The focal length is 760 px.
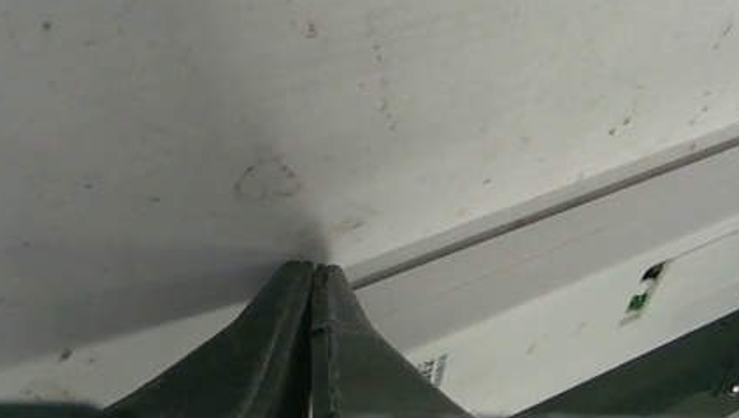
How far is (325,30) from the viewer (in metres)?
0.112

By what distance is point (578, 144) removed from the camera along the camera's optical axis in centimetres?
16.5

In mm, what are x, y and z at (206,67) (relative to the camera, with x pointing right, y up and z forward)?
(-23, 20, 107)

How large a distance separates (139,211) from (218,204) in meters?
0.013

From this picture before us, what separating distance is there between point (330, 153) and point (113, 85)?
1.63 inches

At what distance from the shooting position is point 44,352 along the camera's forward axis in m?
0.131

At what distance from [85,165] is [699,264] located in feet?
0.473

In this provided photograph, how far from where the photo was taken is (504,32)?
0.428ft

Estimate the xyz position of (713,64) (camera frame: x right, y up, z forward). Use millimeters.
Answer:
(75, 32, 168)

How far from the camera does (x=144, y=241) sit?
0.125 meters

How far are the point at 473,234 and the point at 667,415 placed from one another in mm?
228

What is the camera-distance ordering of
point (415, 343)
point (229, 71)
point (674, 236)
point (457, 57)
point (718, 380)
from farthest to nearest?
point (718, 380)
point (674, 236)
point (415, 343)
point (457, 57)
point (229, 71)

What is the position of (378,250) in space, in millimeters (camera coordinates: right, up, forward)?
(2, -8, 157)

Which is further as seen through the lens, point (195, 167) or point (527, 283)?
point (527, 283)

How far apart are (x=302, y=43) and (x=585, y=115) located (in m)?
0.072

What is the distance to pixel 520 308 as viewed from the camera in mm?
159

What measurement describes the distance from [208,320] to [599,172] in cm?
9.5

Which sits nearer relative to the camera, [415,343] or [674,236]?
[415,343]

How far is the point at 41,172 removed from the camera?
106 millimetres

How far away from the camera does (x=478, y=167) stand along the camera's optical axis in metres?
0.154

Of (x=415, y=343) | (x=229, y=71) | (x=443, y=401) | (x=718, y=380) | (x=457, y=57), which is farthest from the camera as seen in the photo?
(x=718, y=380)

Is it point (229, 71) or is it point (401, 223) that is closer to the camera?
point (229, 71)

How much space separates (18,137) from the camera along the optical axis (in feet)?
0.329
